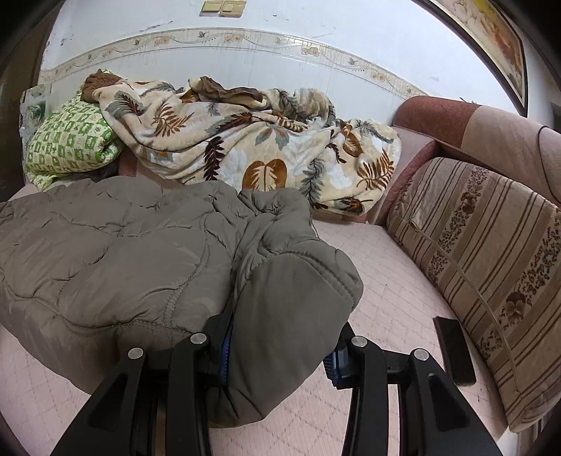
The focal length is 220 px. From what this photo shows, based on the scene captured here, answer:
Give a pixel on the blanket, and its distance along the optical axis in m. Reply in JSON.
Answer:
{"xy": [245, 147], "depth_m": 0.514}

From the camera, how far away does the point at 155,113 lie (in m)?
0.450

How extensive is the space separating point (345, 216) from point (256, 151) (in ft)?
1.032

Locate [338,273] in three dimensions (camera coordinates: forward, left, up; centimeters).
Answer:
(10.5, -3.1, -1.6)

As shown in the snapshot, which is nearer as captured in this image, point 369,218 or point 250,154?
point 250,154

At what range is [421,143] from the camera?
1.779 ft

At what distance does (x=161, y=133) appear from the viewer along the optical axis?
46.5 cm

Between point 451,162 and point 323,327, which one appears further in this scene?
point 451,162

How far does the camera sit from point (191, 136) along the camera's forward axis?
18.79 inches

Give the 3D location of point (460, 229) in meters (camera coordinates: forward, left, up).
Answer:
(0.379, -0.440, 0.030)

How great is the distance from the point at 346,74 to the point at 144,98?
0.745 m

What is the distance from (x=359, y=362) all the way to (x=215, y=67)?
912 mm

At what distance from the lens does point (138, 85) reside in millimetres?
490

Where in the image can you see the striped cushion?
[491,267]

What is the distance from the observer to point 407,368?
6.1 cm

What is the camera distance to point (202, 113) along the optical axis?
50.8 centimetres

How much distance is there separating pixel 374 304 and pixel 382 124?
0.633m

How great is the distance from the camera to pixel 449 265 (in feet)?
1.290

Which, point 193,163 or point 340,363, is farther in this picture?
point 193,163
